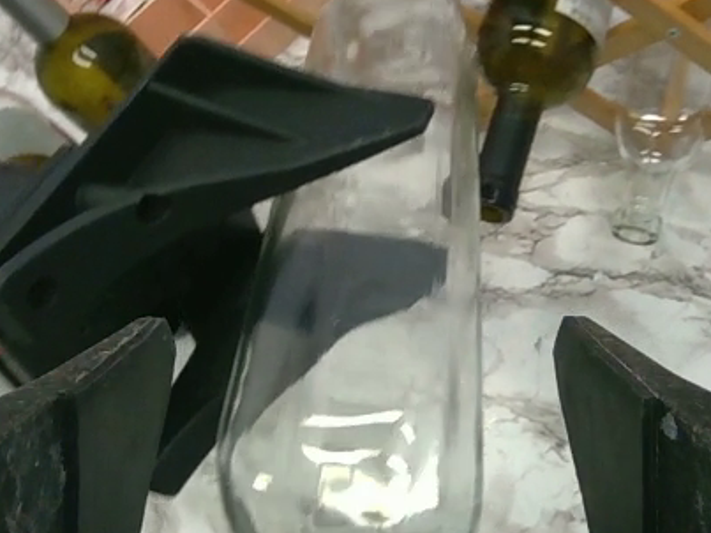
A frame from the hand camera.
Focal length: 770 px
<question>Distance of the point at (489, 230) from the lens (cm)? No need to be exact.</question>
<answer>58 centimeters</answer>
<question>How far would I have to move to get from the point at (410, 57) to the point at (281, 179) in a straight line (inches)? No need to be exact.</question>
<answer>3 inches</answer>
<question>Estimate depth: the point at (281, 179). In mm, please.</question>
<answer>202 millimeters</answer>
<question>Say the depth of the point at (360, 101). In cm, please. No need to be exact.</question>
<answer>22 centimeters</answer>
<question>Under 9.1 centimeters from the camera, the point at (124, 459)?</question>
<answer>nope</answer>
